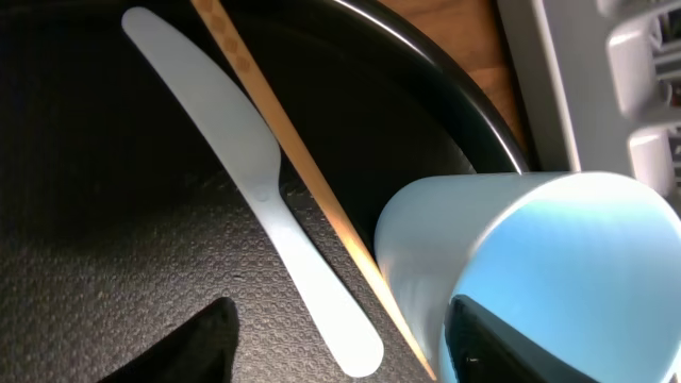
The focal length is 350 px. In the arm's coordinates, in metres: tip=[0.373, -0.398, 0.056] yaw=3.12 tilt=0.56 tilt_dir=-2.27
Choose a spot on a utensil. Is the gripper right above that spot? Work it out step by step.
Utensil: at (226, 117)
Spot straight below the gripper: (296, 271)
Gap right in the picture ≈ -0.027 m
Gap up in the picture ≈ 0.060 m
Picture right, in the arm's axes = (cos(yaw), sin(yaw)) = (cos(3.12), sin(3.12)) = (-1.000, 0.022)
Picture up, in the arm's axes = (-sin(yaw), cos(yaw)) = (-0.022, -1.000)
Move = gap right × picture right + gap up × picture up = -0.027 × (-1.000, 0.022) + 0.060 × (-0.022, -1.000) = (0.026, -0.061) m
New position = tip + move = (0.373, -0.398) + (0.026, -0.061) = (0.399, -0.459) m
Distance to move = √(0.026² + (-0.061)²) = 0.066 m
Lined up (within 0.02 m)? 0.066 ≥ 0.02, so no
